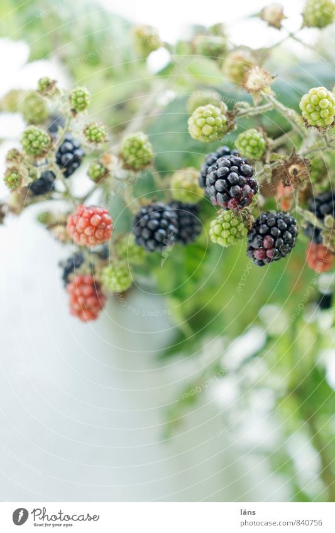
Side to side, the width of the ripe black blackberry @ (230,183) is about two centimetres.
